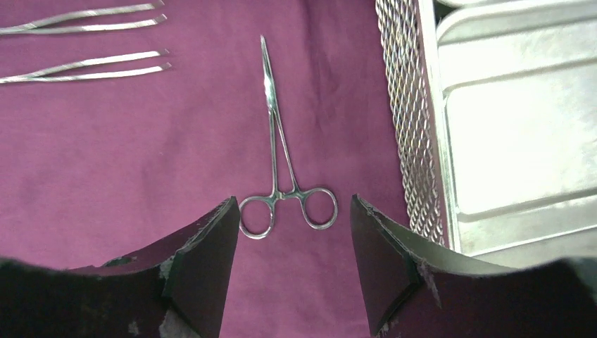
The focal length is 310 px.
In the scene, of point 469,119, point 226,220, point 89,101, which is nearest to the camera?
point 226,220

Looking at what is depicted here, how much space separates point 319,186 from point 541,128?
15.9 cm

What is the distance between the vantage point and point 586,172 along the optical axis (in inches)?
8.50

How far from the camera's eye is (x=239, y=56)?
0.19m

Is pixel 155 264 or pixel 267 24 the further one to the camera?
pixel 267 24

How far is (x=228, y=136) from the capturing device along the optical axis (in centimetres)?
19.2

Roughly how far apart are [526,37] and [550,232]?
0.449ft

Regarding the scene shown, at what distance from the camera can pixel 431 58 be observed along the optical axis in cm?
13.4

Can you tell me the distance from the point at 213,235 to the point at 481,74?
0.649 ft

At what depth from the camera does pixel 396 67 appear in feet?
0.57

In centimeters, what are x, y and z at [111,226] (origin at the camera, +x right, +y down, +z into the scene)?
(-11.7, 3.5, 19.1)

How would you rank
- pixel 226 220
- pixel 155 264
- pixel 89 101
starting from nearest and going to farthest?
pixel 155 264 < pixel 226 220 < pixel 89 101

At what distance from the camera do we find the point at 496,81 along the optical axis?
201 mm

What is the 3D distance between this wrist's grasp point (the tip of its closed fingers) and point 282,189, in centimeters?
5.1

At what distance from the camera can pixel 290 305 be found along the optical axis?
0.684 ft

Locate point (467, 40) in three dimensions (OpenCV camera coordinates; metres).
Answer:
(0.109, -0.083, 0.194)

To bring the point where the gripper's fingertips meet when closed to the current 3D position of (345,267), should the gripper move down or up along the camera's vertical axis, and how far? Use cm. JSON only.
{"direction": "down", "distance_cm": 5.0}

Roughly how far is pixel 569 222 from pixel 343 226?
166 mm

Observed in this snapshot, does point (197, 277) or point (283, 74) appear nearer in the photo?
point (197, 277)

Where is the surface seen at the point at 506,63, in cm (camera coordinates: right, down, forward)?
(13.9, -7.1, 20.0)

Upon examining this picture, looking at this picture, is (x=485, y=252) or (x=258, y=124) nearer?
(x=258, y=124)

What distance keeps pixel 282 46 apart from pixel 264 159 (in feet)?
0.23

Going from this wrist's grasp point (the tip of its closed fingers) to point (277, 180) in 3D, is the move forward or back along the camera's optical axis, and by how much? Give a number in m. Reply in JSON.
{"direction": "forward", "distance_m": 0.048}

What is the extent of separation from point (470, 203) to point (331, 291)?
11.4cm

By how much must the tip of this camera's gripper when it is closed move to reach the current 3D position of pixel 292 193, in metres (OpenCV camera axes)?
(-0.001, -0.002, 0.049)

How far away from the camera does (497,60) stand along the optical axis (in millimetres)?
199

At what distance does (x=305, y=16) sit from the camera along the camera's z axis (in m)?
0.19
